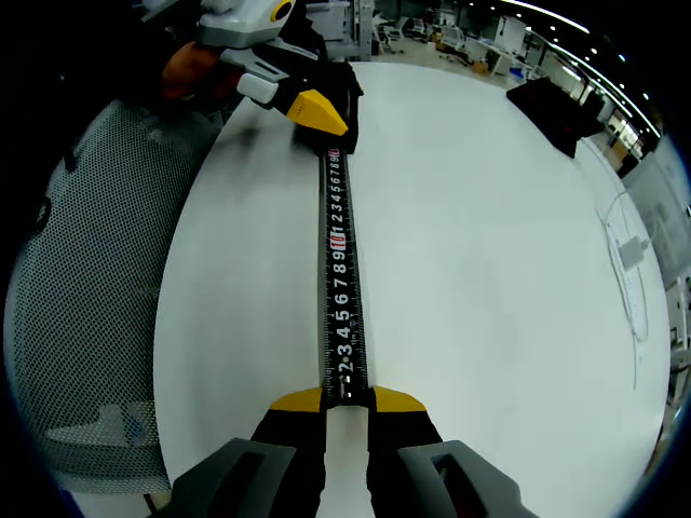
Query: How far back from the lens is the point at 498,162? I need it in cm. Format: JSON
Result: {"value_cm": 19.1}
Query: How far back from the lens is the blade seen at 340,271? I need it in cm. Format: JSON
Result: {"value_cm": 13.5}
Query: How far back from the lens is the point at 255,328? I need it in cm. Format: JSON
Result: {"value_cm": 13.6}
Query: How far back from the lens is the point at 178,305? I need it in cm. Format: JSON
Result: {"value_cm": 14.1}
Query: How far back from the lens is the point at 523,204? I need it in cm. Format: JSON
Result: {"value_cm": 17.0}
